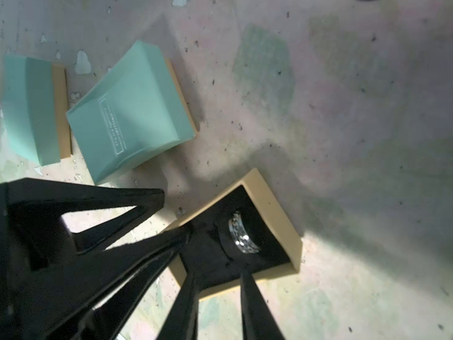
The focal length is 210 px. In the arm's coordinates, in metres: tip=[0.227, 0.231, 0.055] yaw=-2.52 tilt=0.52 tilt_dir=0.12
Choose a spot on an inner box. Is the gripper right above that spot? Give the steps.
Inner box: pixel (212, 256)
Spot straight below the gripper: (234, 249)
Gap right in the picture ≈ -0.014 m
Gap up in the picture ≈ -0.009 m
Picture right, in the arm's axes = (cos(yaw), sin(yaw)) = (cos(-2.52), sin(-2.52)) = (-0.813, -0.582)
Picture up, in the arm's axes = (-sin(yaw), cos(yaw)) = (0.582, -0.813)
Move = gap right × picture right + gap up × picture up = -0.014 × (-0.813, -0.582) + (-0.009) × (0.582, -0.813) = (0.006, 0.015) m
Target = tip + move = (0.227, 0.231) + (0.006, 0.015) = (0.233, 0.246) m
Length of the move = √(0.006² + 0.015²) = 0.016 m
Lined up (within 0.02 m)? 0.016 < 0.02, so yes
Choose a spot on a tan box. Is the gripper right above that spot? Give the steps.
Tan box: pixel (291, 248)
Spot straight below the gripper: (234, 249)
Gap right in the picture ≈ 0.029 m
Gap up in the picture ≈ 0.010 m
Picture right, in the arm's axes = (cos(yaw), sin(yaw)) = (cos(-2.52), sin(-2.52)) = (-0.813, -0.582)
Picture up, in the arm's axes = (-sin(yaw), cos(yaw)) = (0.582, -0.813)
Move = gap right × picture right + gap up × picture up = 0.029 × (-0.813, -0.582) + 0.010 × (0.582, -0.813) = (-0.018, -0.025) m
Target = tip + move = (0.227, 0.231) + (-0.018, -0.025) = (0.209, 0.206) m
Length of the move = √((-0.018)² + (-0.025)²) = 0.031 m
Lined up (within 0.02 m)? 0.031 ≥ 0.02, so no
